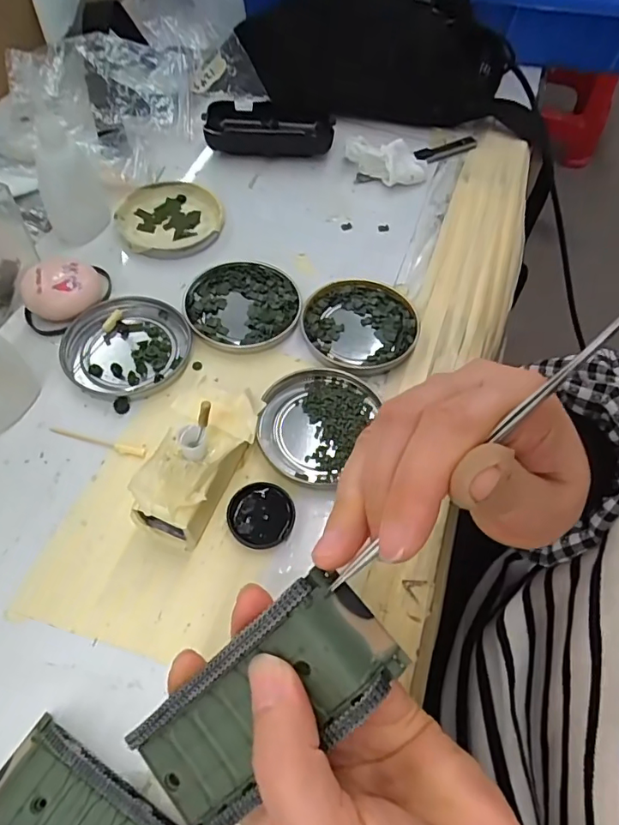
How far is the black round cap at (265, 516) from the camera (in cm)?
27.9
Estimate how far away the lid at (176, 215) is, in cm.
39.6
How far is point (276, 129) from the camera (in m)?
0.442
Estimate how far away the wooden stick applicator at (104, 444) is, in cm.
29.8
